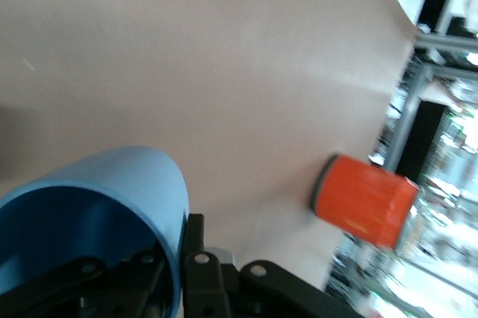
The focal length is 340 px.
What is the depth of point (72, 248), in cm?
17.5
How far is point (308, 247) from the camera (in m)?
0.97
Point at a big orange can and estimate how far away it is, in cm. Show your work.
Position in the image: (362, 198)
Edge pixels: (349, 232), (376, 167)
Size in the image = √((376 − 349)² + (232 − 167)²) = 70 px
Physical size ≈ 16.8 cm
Depth = focal length × physical size ÷ size in the image = 340 × 16.8 ÷ 70 = 81.6 cm
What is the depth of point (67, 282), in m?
0.10
